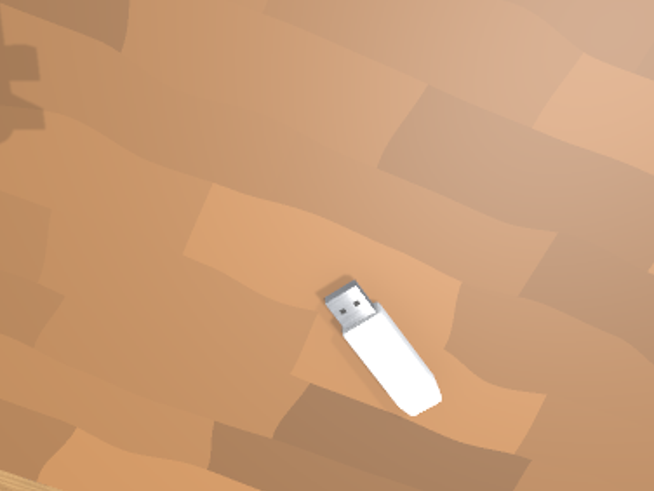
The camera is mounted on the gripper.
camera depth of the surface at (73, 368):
28 centimetres.
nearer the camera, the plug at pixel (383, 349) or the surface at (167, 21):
The surface at (167, 21).
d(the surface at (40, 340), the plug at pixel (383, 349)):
12 centimetres.
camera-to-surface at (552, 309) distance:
27 centimetres.
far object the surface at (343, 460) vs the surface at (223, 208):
The surface at (343, 460).
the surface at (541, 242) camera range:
26 centimetres.
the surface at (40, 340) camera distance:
27 centimetres.
